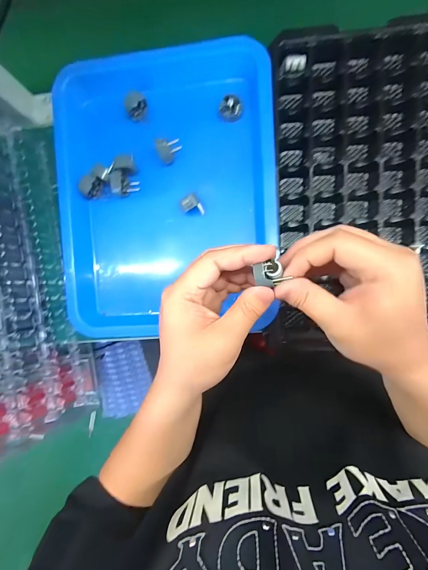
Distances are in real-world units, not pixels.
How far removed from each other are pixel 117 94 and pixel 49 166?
0.406 feet

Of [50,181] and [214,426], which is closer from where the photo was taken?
[214,426]

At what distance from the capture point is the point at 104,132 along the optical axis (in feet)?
1.232

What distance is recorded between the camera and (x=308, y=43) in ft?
1.081

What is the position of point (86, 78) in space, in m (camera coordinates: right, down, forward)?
(-0.151, -0.243, 0.358)

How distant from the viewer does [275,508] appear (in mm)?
219

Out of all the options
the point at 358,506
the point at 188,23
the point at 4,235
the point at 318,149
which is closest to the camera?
the point at 358,506

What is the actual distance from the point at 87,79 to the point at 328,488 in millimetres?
514

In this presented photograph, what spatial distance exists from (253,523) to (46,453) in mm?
1922

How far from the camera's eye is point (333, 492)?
0.763 feet

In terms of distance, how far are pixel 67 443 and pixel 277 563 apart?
1.969 m

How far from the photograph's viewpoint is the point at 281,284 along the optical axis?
0.713 feet

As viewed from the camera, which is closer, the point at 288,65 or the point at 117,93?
the point at 288,65

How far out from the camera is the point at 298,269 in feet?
0.688

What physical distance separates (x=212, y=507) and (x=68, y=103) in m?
0.464

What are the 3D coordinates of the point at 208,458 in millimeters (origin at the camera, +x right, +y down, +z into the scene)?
(-6, 192, 292)

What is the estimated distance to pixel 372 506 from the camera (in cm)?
20.3

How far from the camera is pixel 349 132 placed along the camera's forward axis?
31.9cm

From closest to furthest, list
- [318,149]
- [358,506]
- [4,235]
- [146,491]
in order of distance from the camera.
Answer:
[358,506]
[146,491]
[4,235]
[318,149]

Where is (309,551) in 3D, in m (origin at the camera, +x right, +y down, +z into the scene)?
(0.072, 0.201, 0.193)

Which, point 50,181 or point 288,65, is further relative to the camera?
point 50,181

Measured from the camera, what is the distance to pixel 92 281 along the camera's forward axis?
0.379m

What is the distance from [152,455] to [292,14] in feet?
2.963
